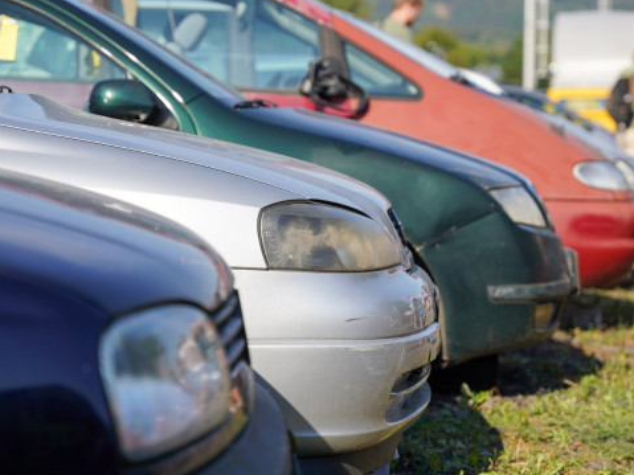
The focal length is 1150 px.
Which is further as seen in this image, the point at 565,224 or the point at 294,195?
the point at 565,224

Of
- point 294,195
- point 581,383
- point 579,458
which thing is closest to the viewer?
point 294,195

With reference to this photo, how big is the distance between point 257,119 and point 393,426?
1.51 meters

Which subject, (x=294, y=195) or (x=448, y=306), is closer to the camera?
(x=294, y=195)

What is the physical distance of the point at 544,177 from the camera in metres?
5.99

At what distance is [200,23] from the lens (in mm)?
6197

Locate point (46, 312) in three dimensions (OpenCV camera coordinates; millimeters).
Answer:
(-346, 97, 1470)

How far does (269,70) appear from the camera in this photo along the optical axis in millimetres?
6159

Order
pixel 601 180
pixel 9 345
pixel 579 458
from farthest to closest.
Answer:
pixel 601 180
pixel 579 458
pixel 9 345

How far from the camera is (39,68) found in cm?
468

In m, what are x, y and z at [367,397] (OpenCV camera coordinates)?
(0.12, 0.40, 2.85)

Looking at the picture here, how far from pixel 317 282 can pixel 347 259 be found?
0.51ft

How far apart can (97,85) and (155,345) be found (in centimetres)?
234

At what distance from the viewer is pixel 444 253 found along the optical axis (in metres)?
4.24

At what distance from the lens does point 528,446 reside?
409cm

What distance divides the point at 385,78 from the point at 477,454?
2.76m

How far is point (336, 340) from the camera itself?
2757mm

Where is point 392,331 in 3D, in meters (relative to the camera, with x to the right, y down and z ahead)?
(0.19, 0.24, 2.90)

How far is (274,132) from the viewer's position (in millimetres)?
4090

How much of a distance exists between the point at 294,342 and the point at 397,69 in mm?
3588

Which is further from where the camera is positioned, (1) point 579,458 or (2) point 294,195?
(1) point 579,458

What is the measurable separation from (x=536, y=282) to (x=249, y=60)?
240 centimetres

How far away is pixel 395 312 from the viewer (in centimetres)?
292
